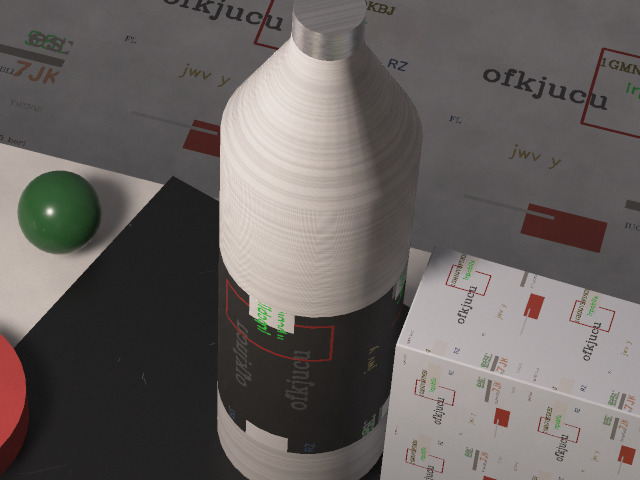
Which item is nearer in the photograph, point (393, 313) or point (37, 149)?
point (393, 313)

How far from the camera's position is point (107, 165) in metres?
2.317

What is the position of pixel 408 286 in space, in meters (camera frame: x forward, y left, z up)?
(1.251, -0.048, -0.025)

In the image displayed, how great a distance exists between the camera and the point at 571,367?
1026mm

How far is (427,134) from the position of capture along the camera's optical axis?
2.359 m

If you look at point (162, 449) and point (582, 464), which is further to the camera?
point (162, 449)

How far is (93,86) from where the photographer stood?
237.9cm

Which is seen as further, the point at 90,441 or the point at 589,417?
the point at 90,441

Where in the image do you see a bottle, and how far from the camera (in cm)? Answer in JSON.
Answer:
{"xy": [313, 251], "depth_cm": 100.4}

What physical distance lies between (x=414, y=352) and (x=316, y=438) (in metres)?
0.113

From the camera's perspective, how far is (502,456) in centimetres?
107.1

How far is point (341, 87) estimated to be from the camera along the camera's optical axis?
95.9cm

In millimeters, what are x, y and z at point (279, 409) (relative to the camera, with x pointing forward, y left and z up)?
(1107, 19, -81)

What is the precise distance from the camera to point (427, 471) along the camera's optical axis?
110.2cm

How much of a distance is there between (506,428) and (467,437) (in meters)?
0.024

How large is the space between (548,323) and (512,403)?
0.039 metres

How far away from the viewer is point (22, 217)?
123.1cm

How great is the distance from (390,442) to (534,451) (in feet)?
0.239
